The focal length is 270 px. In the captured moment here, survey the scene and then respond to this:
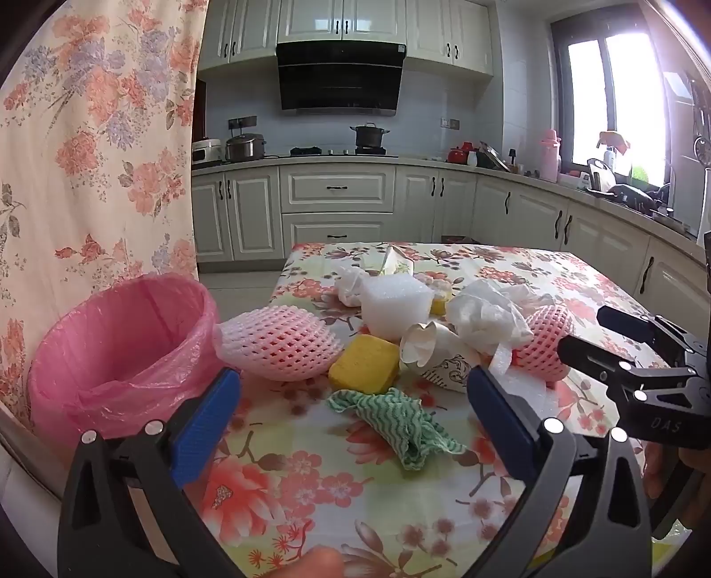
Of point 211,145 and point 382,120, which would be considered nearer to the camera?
point 211,145

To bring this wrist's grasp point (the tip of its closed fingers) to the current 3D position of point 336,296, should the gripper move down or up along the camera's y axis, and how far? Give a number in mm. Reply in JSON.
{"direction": "up", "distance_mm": 30}

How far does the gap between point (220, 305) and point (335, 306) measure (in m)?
1.37

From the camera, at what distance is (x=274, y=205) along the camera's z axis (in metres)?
1.68

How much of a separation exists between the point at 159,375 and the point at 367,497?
0.554 ft

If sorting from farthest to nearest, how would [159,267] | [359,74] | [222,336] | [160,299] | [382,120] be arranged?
[382,120] > [359,74] > [159,267] > [160,299] > [222,336]

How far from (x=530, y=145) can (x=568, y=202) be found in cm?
115.4

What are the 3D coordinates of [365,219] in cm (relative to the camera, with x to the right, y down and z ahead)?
(8.0, -48.1, 175.6)

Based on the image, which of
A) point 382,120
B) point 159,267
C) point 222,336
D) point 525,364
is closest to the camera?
point 222,336

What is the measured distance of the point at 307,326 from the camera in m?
0.24

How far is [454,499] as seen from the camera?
0.15 metres

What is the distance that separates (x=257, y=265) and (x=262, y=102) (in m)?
1.36

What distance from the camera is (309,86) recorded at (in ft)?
5.21

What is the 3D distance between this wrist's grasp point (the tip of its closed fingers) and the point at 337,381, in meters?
0.10

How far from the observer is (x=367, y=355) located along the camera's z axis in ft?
0.81

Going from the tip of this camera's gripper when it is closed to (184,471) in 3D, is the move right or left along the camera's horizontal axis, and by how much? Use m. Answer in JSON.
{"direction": "left", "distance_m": 0.051}

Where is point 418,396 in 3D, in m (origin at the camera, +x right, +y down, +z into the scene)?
(0.061, 0.097, 0.240)

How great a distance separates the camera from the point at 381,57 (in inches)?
55.00

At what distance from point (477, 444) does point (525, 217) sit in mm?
1360

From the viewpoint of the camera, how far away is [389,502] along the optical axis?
5.97 inches

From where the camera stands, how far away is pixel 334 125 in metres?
1.89

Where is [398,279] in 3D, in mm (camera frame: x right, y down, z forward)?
(51, -15, 311)

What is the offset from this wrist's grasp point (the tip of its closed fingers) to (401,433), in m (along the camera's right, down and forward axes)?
(0.035, 0.068, 0.050)

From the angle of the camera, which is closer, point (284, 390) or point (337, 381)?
point (337, 381)

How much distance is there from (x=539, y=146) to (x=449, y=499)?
2.26 metres

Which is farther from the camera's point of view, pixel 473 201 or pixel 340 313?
pixel 473 201

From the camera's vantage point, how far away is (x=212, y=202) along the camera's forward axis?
1.62m
